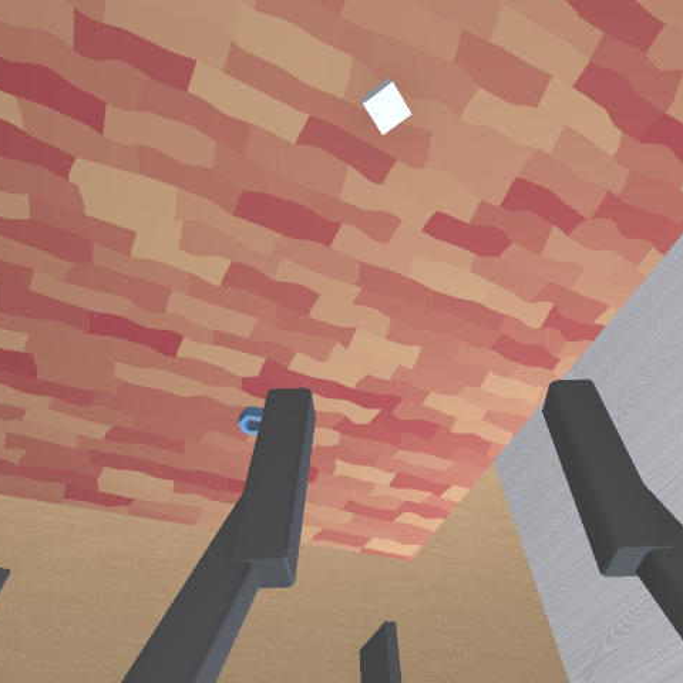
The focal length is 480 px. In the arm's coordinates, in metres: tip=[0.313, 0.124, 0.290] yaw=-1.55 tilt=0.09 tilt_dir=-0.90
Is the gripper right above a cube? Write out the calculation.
Cube: at (386, 106)
Going straight down, the gripper lands at: (366, 135)
Offset right in the image ≈ 0.012 m
Offset up in the image ≈ 0.023 m
Image right, in the arm's axes = (cos(yaw), sin(yaw)) = (cos(-1.55), sin(-1.55)) = (0.021, -1.000)
Image up, in the arm's axes = (-sin(yaw), cos(yaw)) = (1.000, 0.021)
Move = offset right · image right + offset up · image up = 0.012 · (0.021, -1.000) + 0.023 · (1.000, 0.021) = (0.023, -0.012) m
Target = tip + move = (0.313, 0.124) + (0.023, -0.012) = (0.336, 0.112) m
Length of the move = √(0.023² + (-0.012)²) = 0.026 m
Lined up (within 0.02 m)? 0.026 ≥ 0.02, so no
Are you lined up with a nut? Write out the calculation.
Nut: at (246, 419)
Going straight down, the gripper lands at: (366, 135)
Offset right in the image ≈ -0.131 m
Offset up in the image ≈ -0.255 m
Image right, in the arm's axes = (cos(yaw), sin(yaw)) = (cos(-1.55), sin(-1.55)) = (0.021, -1.000)
Image up, in the arm's axes = (-sin(yaw), cos(yaw)) = (1.000, 0.021)
Move = offset right · image right + offset up · image up = -0.131 · (0.021, -1.000) + (-0.255) · (1.000, 0.021) = (-0.258, 0.126) m
Target = tip + move = (0.313, 0.124) + (-0.258, 0.126) = (0.055, 0.250) m
Length of the move = √((-0.258)² + 0.126²) = 0.287 m
Lined up (within 0.02 m)? 0.287 ≥ 0.02, so no
